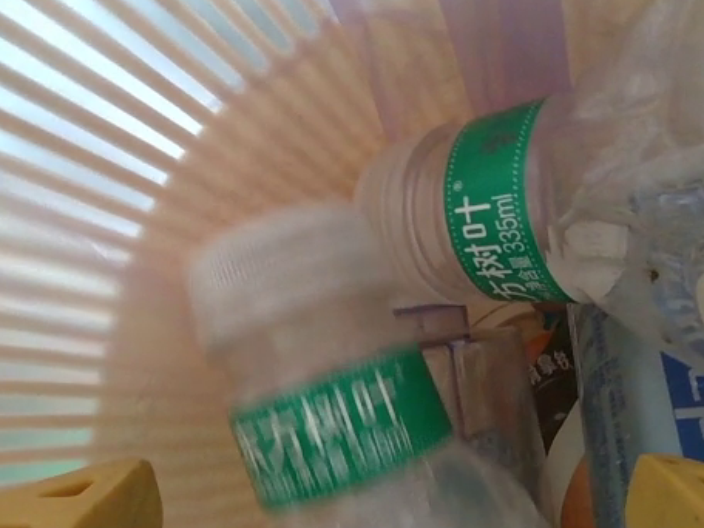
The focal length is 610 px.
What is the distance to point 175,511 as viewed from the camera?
12.9 cm

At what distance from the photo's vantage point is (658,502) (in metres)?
0.082

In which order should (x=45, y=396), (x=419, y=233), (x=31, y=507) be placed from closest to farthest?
(x=31, y=507)
(x=45, y=396)
(x=419, y=233)

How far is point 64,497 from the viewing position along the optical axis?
0.079 metres

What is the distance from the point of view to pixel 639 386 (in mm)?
111

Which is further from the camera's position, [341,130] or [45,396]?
[341,130]

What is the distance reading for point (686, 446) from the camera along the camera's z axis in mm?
104

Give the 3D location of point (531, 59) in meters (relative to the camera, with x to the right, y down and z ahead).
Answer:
(0.034, -0.038, 0.112)

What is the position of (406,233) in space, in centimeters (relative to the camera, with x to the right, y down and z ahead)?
(1.1, -0.6, 12.3)

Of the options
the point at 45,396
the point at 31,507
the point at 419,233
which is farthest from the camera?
the point at 419,233

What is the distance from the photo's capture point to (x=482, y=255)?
4.36 inches

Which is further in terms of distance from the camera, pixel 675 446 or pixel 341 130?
pixel 341 130

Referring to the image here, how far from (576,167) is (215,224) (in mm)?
74

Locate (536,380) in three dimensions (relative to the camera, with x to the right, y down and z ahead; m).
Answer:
(0.056, 0.035, 0.179)

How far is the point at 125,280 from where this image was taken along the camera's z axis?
0.393 ft

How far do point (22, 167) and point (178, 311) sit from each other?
0.133 ft

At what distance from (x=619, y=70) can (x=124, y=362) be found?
0.104 meters

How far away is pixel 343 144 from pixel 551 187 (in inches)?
2.12

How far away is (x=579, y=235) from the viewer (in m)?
0.093

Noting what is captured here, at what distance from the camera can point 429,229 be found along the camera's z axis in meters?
0.118

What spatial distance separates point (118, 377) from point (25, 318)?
0.022m
